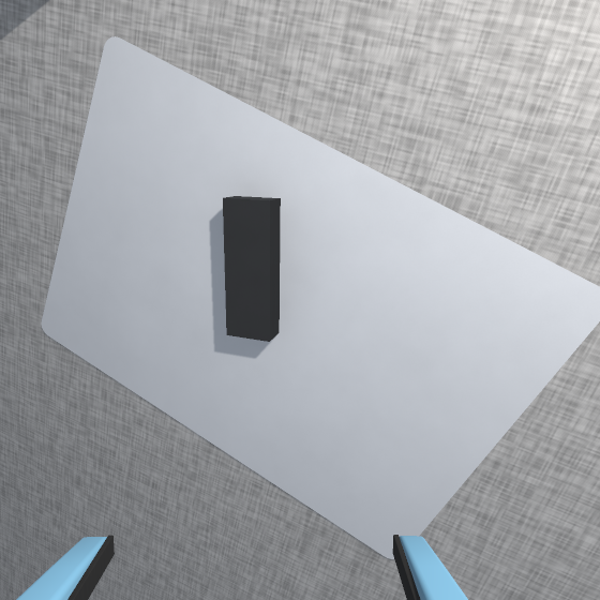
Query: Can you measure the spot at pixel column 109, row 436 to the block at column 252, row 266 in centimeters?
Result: Estimated: 24.7 cm.
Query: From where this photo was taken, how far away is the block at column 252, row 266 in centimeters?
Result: 30.8 cm, roughly.
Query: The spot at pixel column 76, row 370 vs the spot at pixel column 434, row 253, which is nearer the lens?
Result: Looks like the spot at pixel column 434, row 253.
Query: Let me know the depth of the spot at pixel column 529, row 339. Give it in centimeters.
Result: It's 28.2 cm away.
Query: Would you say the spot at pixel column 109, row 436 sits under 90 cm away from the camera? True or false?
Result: True
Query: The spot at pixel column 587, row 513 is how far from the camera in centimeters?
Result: The depth is 30.4 cm.
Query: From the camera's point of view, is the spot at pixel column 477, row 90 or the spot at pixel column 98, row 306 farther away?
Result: The spot at pixel column 98, row 306 is deeper.
